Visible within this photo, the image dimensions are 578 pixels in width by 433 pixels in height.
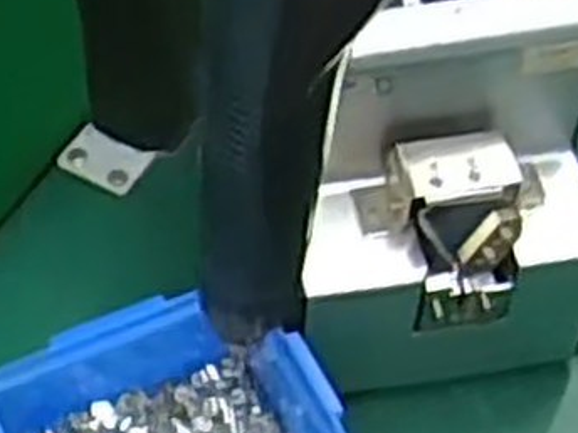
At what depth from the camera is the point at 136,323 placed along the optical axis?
19.47 inches

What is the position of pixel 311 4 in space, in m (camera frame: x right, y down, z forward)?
(0.005, -0.045, 0.283)

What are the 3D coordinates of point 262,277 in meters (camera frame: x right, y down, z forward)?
(-0.008, 0.018, 0.378)

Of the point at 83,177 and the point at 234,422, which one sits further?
the point at 83,177

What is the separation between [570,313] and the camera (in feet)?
1.843

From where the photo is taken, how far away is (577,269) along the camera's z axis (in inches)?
21.64

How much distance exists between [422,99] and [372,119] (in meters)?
0.021

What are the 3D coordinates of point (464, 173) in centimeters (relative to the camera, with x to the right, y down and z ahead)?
(6.6, -1.6, 50.2)

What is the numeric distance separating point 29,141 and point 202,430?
0.639 feet

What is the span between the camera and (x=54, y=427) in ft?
1.711

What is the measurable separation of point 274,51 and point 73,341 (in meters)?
0.227

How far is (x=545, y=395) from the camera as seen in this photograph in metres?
0.570

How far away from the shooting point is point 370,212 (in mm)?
524

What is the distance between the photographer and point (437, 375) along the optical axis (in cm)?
55.8

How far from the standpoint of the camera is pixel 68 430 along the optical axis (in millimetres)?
522

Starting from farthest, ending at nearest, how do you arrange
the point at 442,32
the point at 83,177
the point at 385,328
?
the point at 83,177
the point at 385,328
the point at 442,32

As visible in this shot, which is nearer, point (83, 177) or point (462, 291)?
point (462, 291)

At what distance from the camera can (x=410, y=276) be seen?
0.503 metres

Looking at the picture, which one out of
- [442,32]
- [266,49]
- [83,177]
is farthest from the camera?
[83,177]

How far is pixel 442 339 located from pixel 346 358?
4.1cm

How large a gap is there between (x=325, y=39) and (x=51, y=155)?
36.8 cm

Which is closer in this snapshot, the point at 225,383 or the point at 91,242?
the point at 225,383
